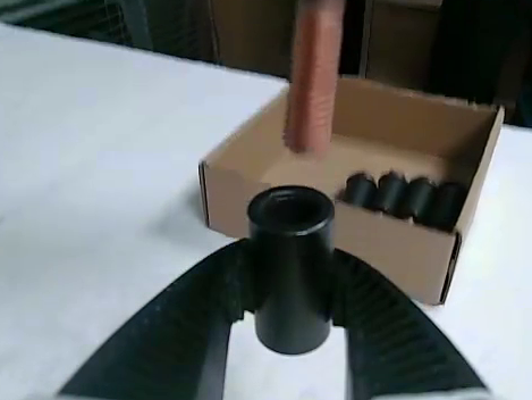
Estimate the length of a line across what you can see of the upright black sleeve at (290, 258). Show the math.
Real span ≈ 4.5 cm
Opposite edges: (290, 185), (290, 355)
Span in pixels = 355 - 185 = 170 px
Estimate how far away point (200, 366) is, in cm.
9.0
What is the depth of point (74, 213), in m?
0.341
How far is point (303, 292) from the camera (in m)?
0.124
